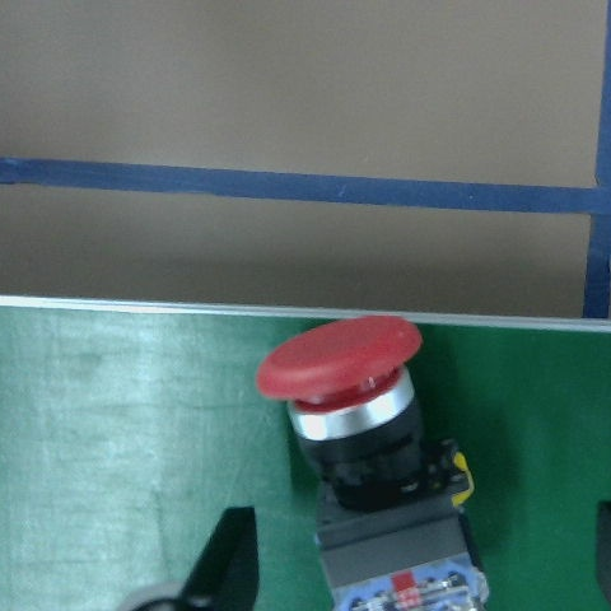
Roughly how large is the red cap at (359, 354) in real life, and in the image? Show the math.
Real span ~ 4.0 cm
Endpoints: (257, 385), (420, 337)
Span in the image = sqrt((420 - 257)**2 + (385 - 337)**2) = 170 px
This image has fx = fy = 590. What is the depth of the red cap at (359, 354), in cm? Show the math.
Depth = focal length * real span / span in the image = 590 * 4.0 / 170 = 13.9 cm
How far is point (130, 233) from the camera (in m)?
0.223
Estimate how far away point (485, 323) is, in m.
0.157
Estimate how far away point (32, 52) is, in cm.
21.8
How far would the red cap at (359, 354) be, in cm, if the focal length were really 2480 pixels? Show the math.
Depth = focal length * real span / span in the image = 2480 * 4.0 / 170 = 58.4 cm
